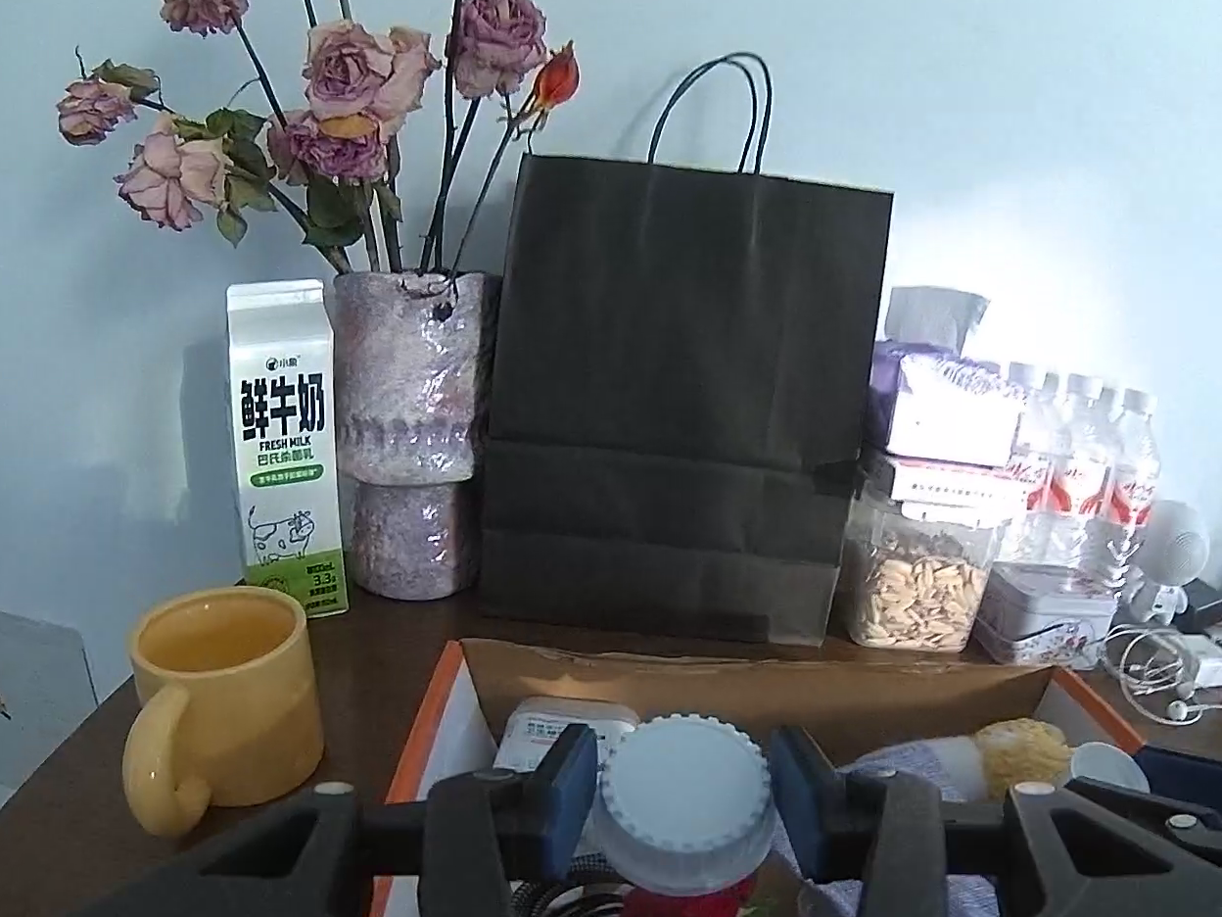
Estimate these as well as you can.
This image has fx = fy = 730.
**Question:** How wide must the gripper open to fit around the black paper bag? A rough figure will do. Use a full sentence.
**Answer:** The true width of the black paper bag is 25 centimeters.

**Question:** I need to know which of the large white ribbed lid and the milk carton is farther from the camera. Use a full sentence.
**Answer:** Ranking the large white ribbed lid and the milk carton by depth, the farther comes out as the milk carton.

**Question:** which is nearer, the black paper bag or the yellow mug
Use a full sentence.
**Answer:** Checking the black paper bag against the yellow mug, the one with less depth is the yellow mug.

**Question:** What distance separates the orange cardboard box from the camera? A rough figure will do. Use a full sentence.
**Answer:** The orange cardboard box lies at roughly 35 centimeters from the camera.

